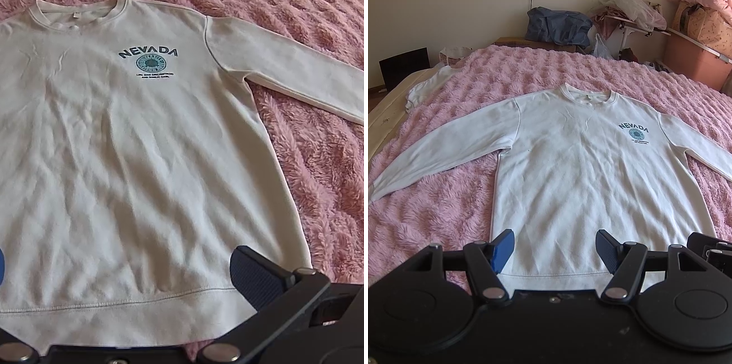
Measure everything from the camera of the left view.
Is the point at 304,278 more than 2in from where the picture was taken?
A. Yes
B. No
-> A
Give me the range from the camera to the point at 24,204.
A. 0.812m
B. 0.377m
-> B
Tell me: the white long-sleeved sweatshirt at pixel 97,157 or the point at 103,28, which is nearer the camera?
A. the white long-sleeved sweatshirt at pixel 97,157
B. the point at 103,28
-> A
